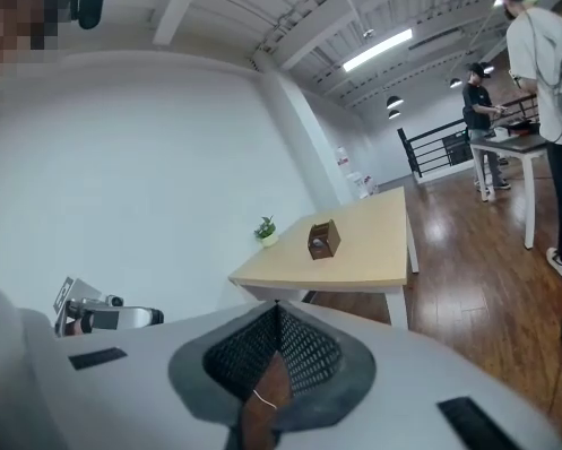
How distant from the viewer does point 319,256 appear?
73.6 centimetres

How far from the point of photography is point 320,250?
72.2cm

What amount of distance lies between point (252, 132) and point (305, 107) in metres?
0.938

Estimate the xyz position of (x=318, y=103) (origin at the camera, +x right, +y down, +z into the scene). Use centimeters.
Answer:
(72.4, -233.9, 282.3)

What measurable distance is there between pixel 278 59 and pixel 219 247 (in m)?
2.366

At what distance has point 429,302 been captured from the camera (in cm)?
87.9

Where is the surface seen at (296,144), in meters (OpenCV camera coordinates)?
(0.185, -0.941, 1.867)

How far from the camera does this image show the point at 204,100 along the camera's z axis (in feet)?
3.875

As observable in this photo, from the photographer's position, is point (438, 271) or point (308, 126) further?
point (308, 126)

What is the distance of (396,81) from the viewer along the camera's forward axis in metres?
3.247

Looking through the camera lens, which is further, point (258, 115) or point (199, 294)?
point (258, 115)

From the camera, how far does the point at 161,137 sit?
91.4 cm

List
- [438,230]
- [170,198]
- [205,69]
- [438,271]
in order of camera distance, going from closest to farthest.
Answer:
[170,198] < [438,271] < [205,69] < [438,230]

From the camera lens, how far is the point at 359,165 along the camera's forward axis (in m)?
3.586

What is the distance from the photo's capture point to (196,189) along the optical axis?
105.3cm

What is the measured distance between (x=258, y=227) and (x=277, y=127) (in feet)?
4.086

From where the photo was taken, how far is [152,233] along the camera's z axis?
0.826m

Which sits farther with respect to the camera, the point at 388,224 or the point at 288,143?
the point at 288,143

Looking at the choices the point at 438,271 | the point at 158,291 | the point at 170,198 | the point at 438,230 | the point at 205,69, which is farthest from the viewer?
the point at 438,230

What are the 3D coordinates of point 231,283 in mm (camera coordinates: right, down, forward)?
(-332, 393, 1104)

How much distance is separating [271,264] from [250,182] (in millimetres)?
739

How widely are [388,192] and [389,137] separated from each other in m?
4.573

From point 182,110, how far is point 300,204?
1375 mm
